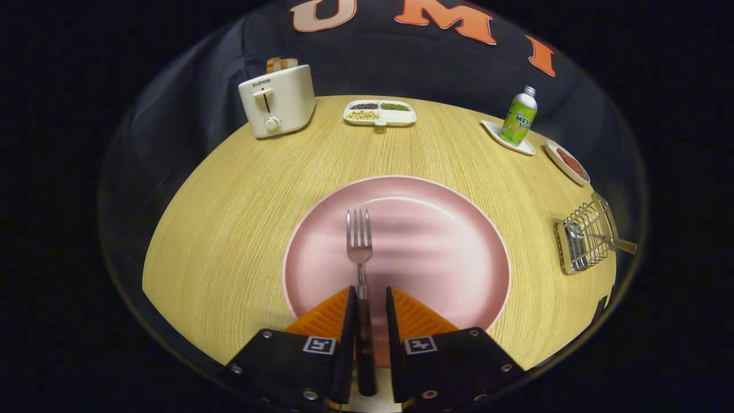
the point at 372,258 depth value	16.6 centimetres
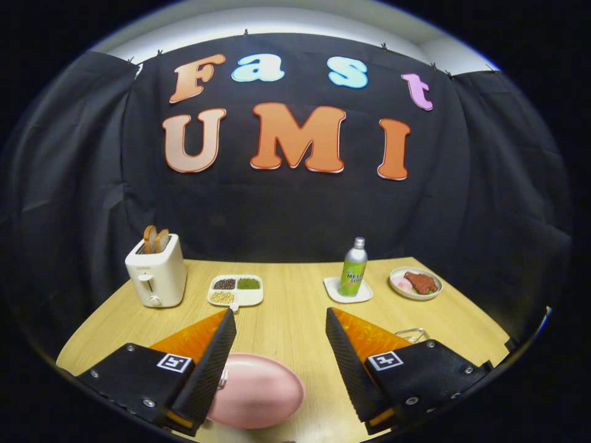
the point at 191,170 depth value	69.6 centimetres
